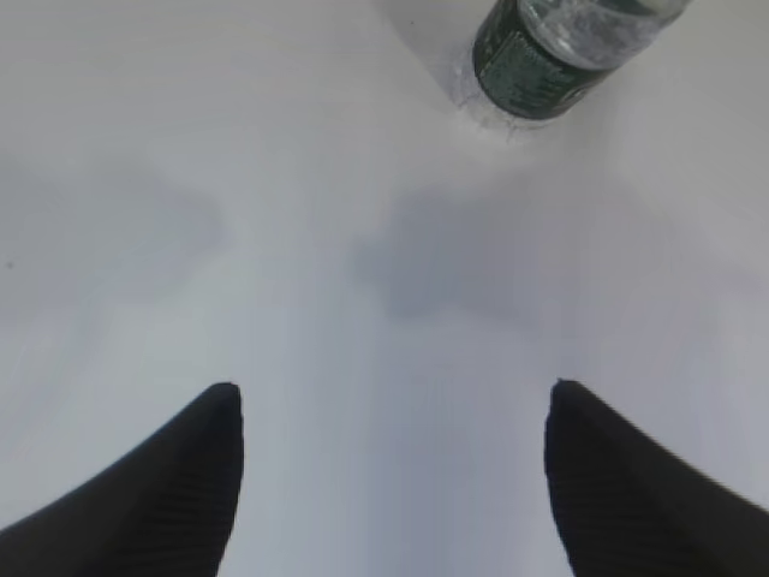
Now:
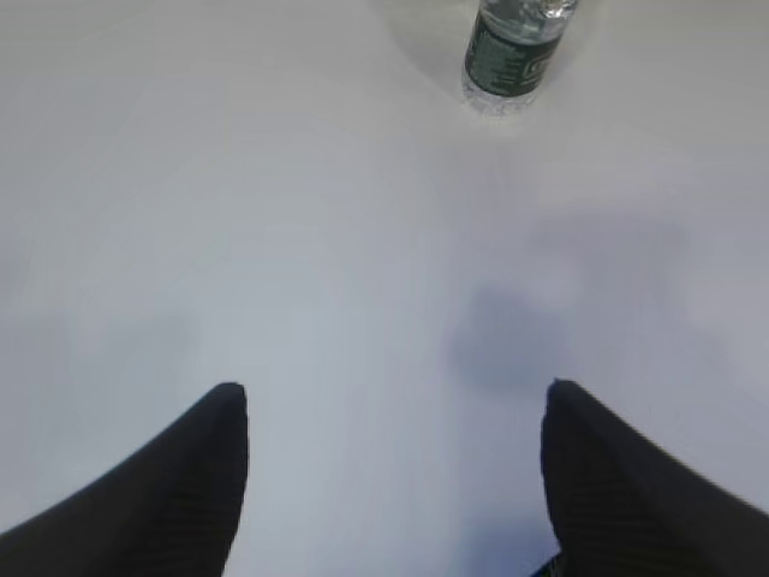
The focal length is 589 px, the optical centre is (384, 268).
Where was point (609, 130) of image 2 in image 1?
[650, 174]
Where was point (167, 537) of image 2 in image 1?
on the gripper
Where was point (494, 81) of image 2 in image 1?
[515, 99]
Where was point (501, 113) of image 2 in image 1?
[510, 133]
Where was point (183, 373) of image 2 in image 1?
[3, 510]
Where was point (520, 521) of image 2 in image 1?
out of view
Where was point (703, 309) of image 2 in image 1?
[726, 441]
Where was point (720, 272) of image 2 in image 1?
[753, 391]
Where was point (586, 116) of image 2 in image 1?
[624, 149]
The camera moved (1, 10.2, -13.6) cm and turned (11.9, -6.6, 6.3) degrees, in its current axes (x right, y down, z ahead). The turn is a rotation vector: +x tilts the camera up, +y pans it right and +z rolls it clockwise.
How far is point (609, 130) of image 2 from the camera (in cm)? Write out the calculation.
Match in image 1: (650, 174)
Lens distortion: small
Without the rotation = (650, 174) rotated by (-11.9, 6.6, -6.3) degrees = (725, 261)
Parallax in y = 261 − 130 = 131 px
Pixels from centre = 261 − 268 = -7 px
Depth = (focal length × move down − pixels from centre × move ahead) / parallax = (589 × 10.2 − (-7) × (-13.6)) / 131 = (6007.8 − 95.2) / 131 = 5912.6 / 131 = 45.1 cm
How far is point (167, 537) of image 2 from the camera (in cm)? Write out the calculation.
Match in image 1: it moves with the camera, so can't triangulate
Depth by eye ≈ 7.9 cm
